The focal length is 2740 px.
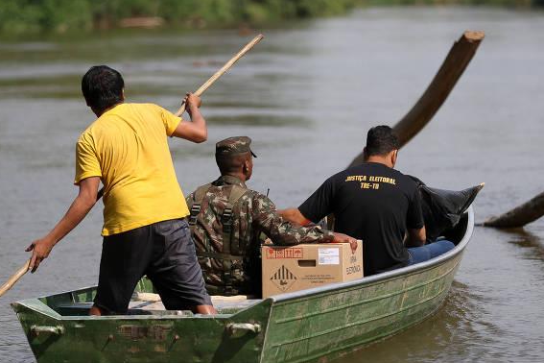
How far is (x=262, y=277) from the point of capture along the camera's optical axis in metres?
15.7

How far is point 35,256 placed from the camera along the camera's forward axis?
1432cm

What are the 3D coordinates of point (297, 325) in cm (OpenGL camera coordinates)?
(14, -77, -1461)

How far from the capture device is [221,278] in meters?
16.0

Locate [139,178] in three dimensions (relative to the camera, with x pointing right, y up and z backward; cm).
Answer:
(-68, 2, -1413)

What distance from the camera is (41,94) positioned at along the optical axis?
53.9 metres

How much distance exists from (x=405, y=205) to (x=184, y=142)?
71.5 feet

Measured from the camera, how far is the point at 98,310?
48.1 feet

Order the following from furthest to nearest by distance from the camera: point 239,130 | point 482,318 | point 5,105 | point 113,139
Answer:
1. point 5,105
2. point 239,130
3. point 482,318
4. point 113,139

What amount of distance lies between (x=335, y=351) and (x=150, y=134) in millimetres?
2336

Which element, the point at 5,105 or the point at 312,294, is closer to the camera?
the point at 312,294

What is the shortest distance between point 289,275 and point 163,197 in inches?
61.5

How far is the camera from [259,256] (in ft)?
52.3

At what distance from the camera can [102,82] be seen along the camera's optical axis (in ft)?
46.4

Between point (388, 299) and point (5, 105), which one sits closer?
point (388, 299)

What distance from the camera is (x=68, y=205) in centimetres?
2846

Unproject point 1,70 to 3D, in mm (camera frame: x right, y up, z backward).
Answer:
(-6584, 2696, -66714)

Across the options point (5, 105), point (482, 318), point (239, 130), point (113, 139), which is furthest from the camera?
point (5, 105)

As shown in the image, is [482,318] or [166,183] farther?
[482,318]

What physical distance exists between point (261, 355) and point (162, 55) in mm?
64038

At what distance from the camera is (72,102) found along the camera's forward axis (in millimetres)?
51113

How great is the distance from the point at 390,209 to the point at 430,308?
1899 millimetres

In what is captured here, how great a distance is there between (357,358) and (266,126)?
86.4 feet
